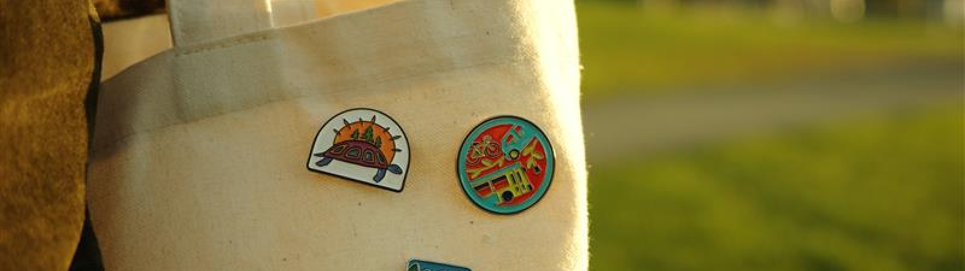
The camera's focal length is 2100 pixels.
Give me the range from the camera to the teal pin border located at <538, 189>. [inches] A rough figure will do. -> 26
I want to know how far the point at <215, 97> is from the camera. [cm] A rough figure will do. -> 64
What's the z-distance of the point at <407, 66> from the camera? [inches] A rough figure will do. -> 26
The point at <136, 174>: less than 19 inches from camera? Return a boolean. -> False
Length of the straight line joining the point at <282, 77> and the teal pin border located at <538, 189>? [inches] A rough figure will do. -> 3
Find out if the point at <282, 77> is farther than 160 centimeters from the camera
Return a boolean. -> False
